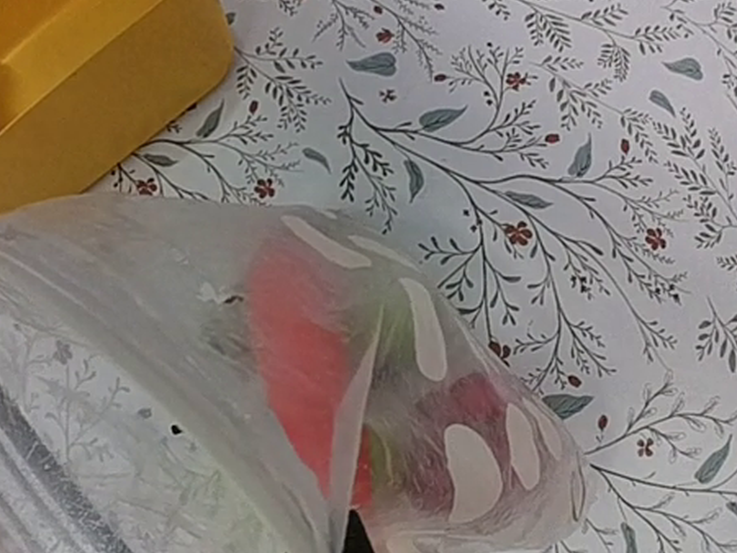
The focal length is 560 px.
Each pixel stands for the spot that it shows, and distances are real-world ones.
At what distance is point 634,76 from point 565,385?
214mm

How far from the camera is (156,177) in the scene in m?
0.367

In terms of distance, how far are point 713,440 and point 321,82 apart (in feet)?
1.141

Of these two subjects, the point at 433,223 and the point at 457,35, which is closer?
the point at 433,223

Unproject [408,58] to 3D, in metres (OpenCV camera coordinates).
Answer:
(0.029, -0.149, 0.361)

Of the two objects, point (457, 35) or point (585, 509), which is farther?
point (457, 35)

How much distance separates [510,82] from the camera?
0.350 m

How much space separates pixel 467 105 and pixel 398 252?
109mm

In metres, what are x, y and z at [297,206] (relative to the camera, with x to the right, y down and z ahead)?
(-0.045, -0.044, 0.348)

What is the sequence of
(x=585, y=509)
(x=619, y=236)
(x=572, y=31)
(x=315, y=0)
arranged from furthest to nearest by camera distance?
(x=315, y=0) > (x=572, y=31) > (x=619, y=236) > (x=585, y=509)

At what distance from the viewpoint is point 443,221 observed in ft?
1.108

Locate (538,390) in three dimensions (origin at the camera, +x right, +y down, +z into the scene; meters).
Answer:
(0.099, 0.067, 0.312)

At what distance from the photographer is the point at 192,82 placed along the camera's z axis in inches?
13.47

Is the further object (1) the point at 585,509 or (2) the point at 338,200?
(2) the point at 338,200

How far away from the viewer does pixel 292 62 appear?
14.61 inches

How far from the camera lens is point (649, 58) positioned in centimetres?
34.2

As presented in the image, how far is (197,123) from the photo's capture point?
0.371m

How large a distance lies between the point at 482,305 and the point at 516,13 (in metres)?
0.209

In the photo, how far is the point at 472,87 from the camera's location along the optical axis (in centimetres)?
35.2

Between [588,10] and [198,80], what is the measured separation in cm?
28.3

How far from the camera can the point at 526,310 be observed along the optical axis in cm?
32.2

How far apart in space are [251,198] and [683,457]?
32.0cm

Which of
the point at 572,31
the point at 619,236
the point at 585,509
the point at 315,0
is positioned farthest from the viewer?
the point at 315,0
